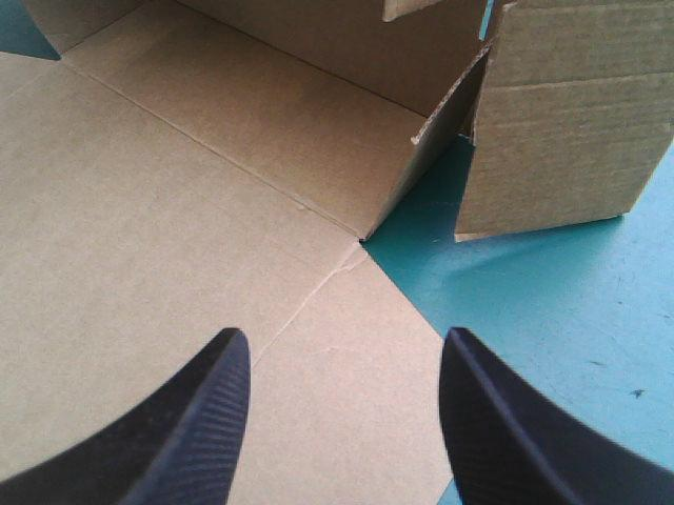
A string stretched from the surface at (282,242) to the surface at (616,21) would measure 18.2 centimeters.
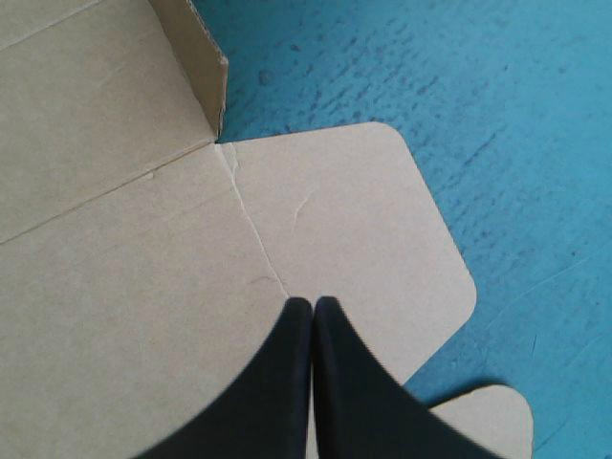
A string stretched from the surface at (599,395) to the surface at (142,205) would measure 28.0 centimeters.
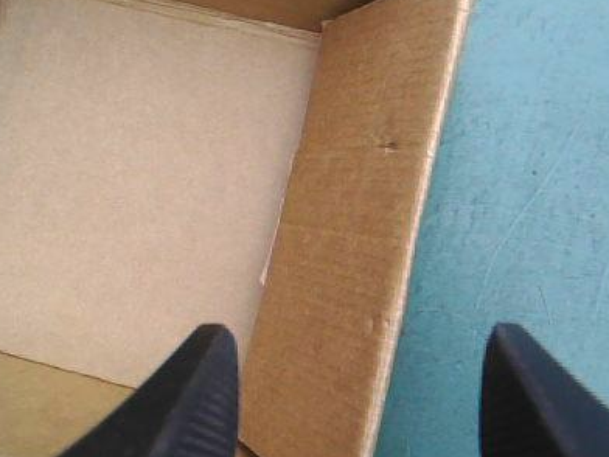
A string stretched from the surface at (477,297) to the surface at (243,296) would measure 10.2 centimeters.
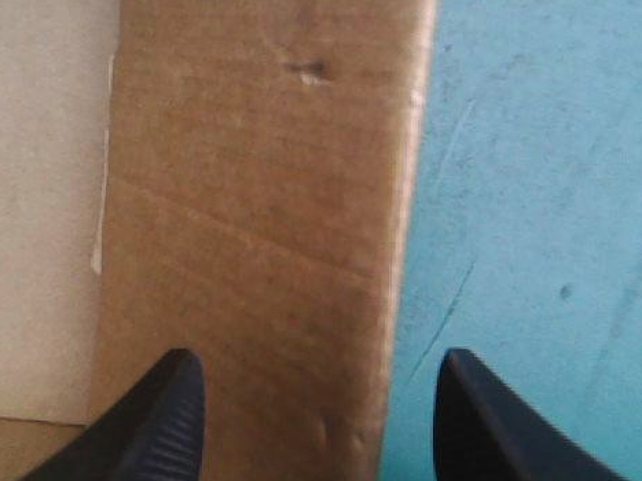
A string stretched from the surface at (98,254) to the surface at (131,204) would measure 3.3 centimeters.
